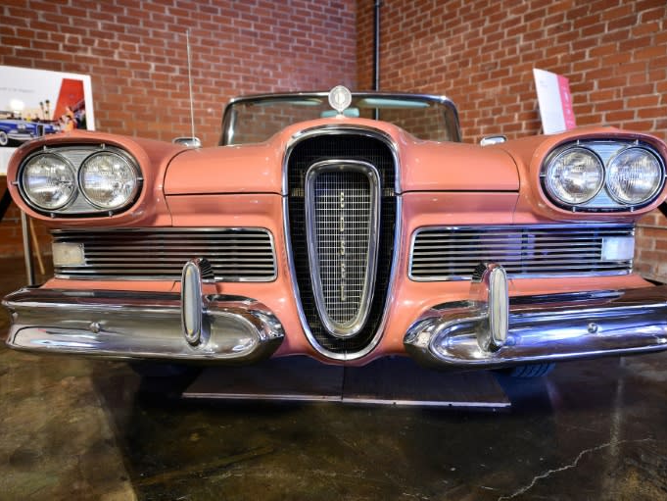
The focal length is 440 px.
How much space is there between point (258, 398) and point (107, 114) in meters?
4.50

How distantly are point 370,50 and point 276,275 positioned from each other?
5.68m

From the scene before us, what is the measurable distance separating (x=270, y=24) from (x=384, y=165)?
206 inches

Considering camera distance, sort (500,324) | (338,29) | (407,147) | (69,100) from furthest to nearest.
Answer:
(338,29)
(69,100)
(407,147)
(500,324)

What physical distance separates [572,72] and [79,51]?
16.6 ft

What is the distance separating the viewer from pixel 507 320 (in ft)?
4.09

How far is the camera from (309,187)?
1.45 metres

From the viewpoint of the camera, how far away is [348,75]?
653cm

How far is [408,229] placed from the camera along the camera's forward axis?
4.87ft

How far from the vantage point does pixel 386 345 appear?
4.75 ft

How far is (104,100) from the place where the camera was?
4.97 meters

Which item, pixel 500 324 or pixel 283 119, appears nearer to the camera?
pixel 500 324

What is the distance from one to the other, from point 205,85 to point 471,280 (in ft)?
16.4

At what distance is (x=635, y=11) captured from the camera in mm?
3494

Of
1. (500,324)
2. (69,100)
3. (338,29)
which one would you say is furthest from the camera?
(338,29)

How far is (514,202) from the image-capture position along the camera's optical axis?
4.90ft

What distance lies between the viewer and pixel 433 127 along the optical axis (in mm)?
2780

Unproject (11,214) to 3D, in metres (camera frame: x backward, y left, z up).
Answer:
(-4.67, 3.39, 0.38)

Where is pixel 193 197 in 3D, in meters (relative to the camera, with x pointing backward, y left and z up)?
(-1.49, 0.47, 0.18)

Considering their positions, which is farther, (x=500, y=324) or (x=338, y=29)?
(x=338, y=29)

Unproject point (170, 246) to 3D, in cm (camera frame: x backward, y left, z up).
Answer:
(-157, 58, 1)

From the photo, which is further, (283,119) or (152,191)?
(283,119)

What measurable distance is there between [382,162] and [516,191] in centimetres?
48
